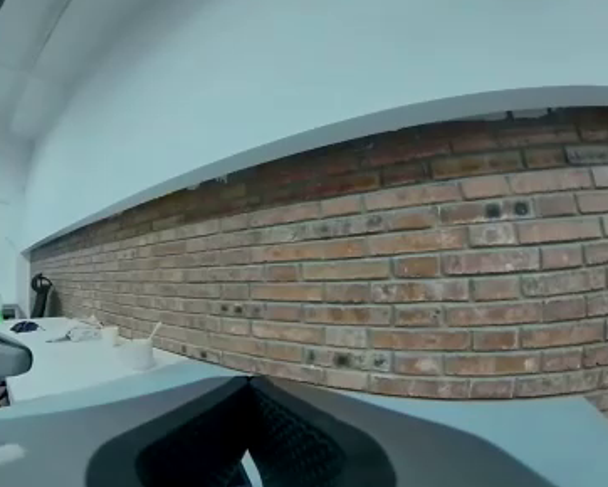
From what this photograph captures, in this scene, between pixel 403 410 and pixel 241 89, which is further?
pixel 241 89

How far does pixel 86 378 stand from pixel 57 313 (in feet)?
5.95

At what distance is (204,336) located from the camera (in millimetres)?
810

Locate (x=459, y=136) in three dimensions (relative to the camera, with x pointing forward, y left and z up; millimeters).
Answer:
(569, -382, 255)

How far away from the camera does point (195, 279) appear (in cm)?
85.4

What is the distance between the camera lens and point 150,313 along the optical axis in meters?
0.95

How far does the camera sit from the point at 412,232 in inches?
23.54

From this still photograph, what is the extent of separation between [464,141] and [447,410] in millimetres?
605

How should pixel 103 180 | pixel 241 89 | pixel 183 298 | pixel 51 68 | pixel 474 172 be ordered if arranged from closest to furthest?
pixel 474 172 < pixel 241 89 < pixel 183 298 < pixel 103 180 < pixel 51 68

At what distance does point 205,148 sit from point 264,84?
25.8 cm

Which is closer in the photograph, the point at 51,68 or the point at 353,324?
the point at 353,324

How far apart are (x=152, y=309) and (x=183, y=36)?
123.0 cm

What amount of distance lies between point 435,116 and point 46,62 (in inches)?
111.68

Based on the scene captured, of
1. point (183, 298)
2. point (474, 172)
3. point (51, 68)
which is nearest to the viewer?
point (474, 172)

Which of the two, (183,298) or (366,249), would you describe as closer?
(366,249)

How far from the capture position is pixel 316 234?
693 mm

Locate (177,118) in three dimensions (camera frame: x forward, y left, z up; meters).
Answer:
(0.801, 0.445, 0.468)

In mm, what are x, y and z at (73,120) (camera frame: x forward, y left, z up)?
(1421, 1804, 1053)

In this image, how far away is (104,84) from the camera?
3.930 feet

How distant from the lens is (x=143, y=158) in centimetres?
86.4

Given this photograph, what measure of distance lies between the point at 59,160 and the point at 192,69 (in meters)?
1.68

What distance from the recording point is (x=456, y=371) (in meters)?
0.52

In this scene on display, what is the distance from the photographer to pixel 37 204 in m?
1.67
